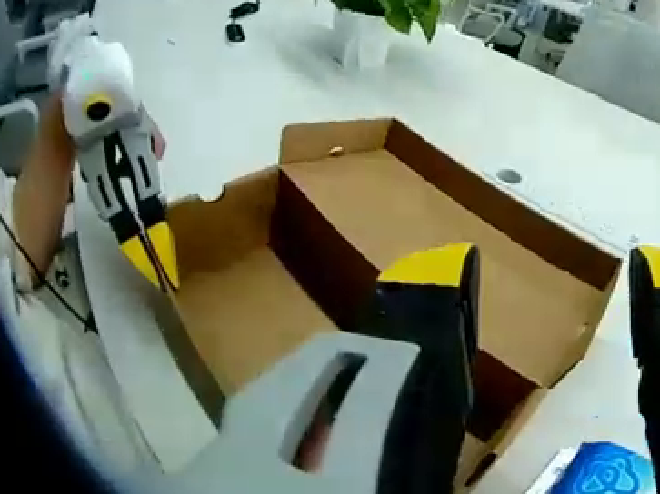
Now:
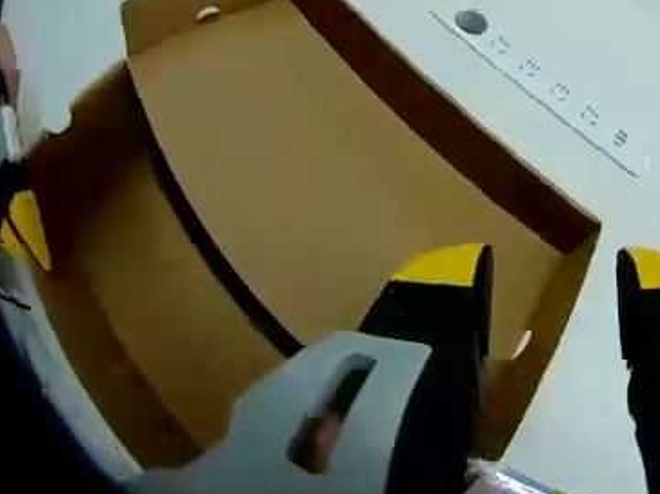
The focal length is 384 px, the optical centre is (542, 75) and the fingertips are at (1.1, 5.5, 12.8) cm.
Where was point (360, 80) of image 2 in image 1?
[451, 199]
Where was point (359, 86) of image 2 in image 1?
[451, 202]
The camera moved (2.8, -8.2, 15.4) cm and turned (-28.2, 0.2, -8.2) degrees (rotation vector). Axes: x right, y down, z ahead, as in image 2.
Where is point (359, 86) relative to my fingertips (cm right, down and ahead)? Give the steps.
In image 1: (451, 202)
Lens distortion: too large to triangulate
Depth by eye ≈ 23.8 cm
Right of the camera ≈ -12.4 cm
Down from the camera ≈ 0.7 cm
From the fingertips = (right, down, depth) − fingertips = (-12.4, 0.7, 23.8) − (1.1, 5.5, 12.8) = (-13.5, -4.8, 11.0) cm
Is that point where the fingertips would close? no
